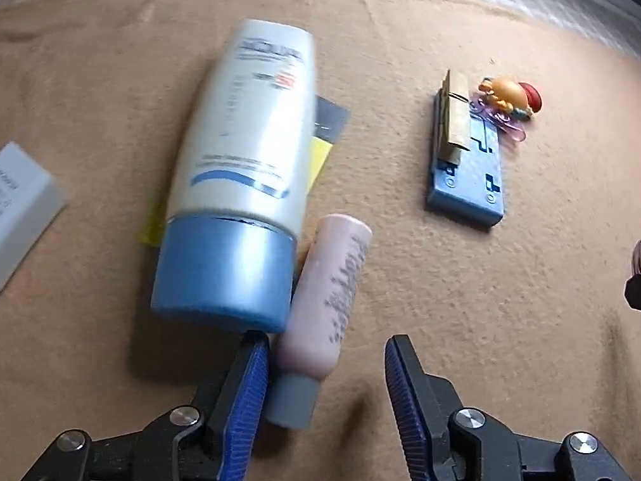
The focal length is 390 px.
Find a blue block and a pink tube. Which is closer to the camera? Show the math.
Blue block: pixel (467, 189), depth ≈ 16.6 cm
Pink tube: pixel (309, 346), depth ≈ 11.2 cm
Compare the depths: 11.2 < 16.6
Answer: pink tube
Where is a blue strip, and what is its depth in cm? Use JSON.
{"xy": [206, 175], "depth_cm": 11.8}
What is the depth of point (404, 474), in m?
0.12
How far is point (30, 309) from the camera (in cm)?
11.3
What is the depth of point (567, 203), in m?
0.19
